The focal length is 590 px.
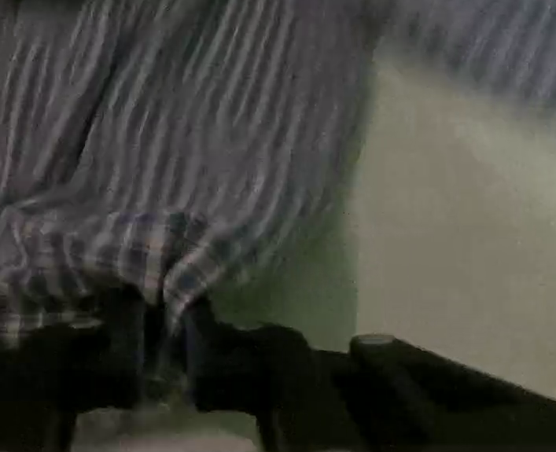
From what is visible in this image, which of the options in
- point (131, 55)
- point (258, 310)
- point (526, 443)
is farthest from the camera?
point (131, 55)

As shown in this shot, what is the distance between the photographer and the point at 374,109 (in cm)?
24.2

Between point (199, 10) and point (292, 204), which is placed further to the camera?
point (199, 10)

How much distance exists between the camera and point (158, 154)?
20.7 cm

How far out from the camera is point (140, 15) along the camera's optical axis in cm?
23.9

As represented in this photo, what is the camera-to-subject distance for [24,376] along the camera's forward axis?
7.7 cm

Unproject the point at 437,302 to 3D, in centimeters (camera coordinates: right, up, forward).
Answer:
(5.7, -2.8, 20.5)

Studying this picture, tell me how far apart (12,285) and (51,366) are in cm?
8.4

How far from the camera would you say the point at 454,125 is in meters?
0.239

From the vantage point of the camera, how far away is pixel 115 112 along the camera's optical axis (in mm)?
214

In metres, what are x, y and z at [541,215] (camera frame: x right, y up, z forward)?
(0.106, 0.002, 0.220)

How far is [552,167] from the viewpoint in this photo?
229 millimetres

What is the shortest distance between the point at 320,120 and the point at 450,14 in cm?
7.8

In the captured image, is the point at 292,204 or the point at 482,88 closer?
the point at 292,204

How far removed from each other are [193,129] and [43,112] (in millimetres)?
60

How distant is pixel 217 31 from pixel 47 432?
20.7 centimetres

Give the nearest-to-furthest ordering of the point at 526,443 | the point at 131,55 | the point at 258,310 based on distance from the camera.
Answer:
the point at 526,443 → the point at 258,310 → the point at 131,55

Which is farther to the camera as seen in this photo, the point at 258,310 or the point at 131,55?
the point at 131,55

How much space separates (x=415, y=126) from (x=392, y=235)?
5.1 centimetres

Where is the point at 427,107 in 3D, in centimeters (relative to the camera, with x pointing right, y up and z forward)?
(6.4, 4.8, 24.0)

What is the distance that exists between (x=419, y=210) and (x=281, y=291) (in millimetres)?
65

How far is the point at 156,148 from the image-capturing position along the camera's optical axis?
0.683 feet

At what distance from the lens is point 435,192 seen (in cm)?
22.5
